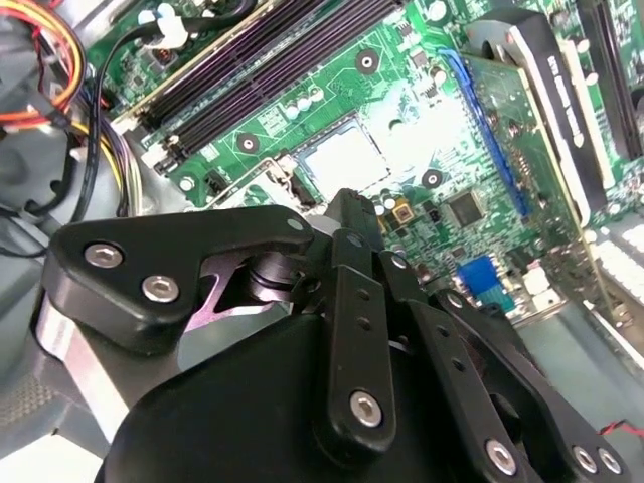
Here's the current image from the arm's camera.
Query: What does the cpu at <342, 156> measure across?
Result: About 39 mm, judging by the image.
